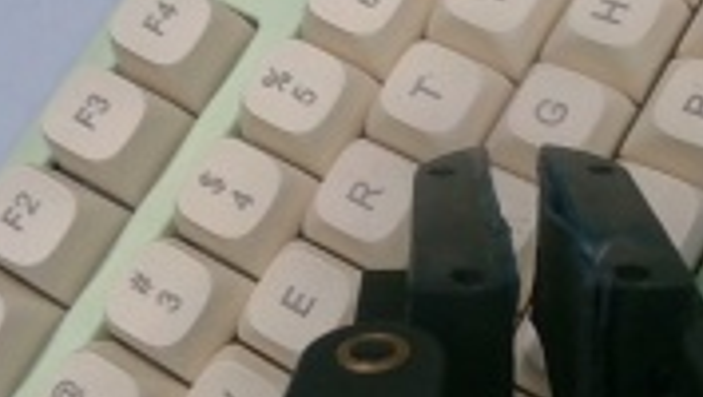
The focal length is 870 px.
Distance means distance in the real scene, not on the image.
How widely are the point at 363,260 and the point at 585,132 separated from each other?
0.037 m

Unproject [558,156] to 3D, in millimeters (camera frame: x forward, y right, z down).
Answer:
(105, 26, -5)

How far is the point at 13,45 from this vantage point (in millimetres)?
215

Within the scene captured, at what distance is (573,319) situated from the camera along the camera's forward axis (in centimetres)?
8.5

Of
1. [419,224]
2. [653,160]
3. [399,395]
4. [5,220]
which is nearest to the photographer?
[399,395]

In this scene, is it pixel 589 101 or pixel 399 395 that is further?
pixel 589 101

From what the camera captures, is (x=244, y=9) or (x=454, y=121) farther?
(x=244, y=9)

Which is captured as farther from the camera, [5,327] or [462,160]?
[5,327]

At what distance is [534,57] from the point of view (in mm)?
136

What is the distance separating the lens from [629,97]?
0.417 feet

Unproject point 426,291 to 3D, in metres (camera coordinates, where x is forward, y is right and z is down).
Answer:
(0.080, 0.007, 0.009)

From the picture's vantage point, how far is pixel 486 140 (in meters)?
0.131

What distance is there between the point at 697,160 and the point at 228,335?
7.3cm

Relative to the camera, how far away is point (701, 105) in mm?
119

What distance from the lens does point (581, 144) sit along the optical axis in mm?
122

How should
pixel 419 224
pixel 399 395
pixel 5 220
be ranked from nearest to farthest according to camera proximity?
pixel 399 395 < pixel 419 224 < pixel 5 220

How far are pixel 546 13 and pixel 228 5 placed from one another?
0.174 feet

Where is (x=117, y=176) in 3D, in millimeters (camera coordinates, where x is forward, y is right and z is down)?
(143, -36, -3)

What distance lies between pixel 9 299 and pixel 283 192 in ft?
0.147

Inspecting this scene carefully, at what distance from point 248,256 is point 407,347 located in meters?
0.060

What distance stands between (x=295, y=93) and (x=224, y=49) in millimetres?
19

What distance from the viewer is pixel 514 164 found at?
4.93 inches

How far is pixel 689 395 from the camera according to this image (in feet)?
0.238
